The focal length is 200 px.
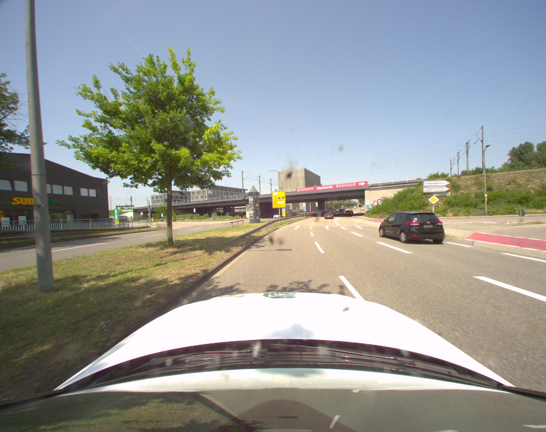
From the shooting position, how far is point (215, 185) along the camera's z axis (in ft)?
36.8

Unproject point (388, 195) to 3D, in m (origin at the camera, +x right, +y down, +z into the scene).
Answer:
(23.76, -4.07, 43.57)

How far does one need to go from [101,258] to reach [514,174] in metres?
51.2

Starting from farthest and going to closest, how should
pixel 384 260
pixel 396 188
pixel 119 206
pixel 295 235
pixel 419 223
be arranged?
pixel 396 188 → pixel 119 206 → pixel 295 235 → pixel 419 223 → pixel 384 260

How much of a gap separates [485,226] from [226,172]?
21104 mm

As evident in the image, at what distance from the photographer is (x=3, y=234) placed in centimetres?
1053

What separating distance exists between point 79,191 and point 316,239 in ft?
102

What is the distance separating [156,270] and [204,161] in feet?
13.3

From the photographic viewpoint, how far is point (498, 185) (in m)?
31.8

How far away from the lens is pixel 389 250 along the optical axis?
27.0 feet

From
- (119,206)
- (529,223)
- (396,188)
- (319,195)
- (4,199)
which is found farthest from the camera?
(319,195)

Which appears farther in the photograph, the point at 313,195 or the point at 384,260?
the point at 313,195

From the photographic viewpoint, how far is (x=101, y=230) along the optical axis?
1590cm

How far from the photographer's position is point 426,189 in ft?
43.5

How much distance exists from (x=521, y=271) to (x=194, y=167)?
9574 mm

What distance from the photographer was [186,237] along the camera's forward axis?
1282 cm

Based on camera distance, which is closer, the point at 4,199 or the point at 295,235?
the point at 295,235

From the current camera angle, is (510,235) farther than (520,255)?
Yes

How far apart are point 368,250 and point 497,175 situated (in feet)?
137

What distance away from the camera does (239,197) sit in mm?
67601

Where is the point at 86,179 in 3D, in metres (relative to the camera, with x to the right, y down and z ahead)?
(-25.13, -4.58, 27.04)

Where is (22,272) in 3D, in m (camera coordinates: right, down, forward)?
(-6.29, 1.41, 5.05)

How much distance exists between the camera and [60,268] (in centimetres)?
559
